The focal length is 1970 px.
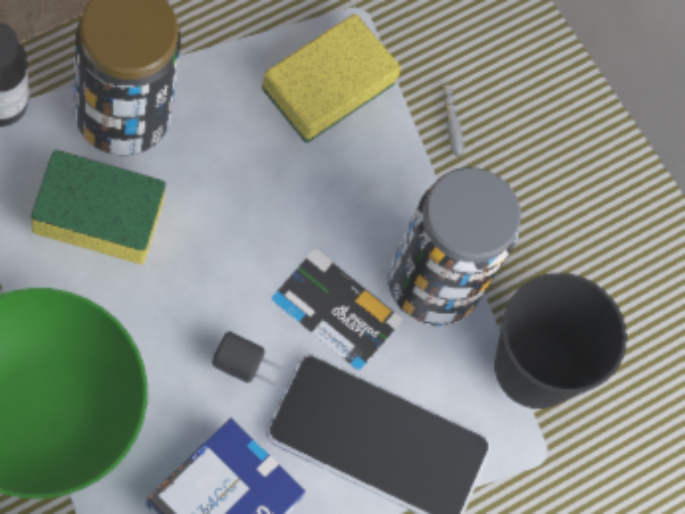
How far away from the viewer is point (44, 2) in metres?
2.086

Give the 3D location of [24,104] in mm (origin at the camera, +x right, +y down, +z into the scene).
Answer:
(-240, -116, 1481)

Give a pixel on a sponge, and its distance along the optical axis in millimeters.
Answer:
(98, 207), 1441 millimeters

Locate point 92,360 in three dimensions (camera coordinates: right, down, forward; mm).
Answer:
(-182, 75, 1428)

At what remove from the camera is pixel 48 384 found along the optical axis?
142.4cm

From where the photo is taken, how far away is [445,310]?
1.443 meters

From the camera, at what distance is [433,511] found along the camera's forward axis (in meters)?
1.427

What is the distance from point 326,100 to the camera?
1.502m

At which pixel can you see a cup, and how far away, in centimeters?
(558, 340), 148.9 centimeters

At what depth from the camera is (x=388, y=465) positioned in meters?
1.434

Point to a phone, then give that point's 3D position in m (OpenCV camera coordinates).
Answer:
(378, 439), at (0.026, 0.133, 1.440)

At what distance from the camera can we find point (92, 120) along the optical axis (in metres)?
1.446

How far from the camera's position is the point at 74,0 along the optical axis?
83.56 inches
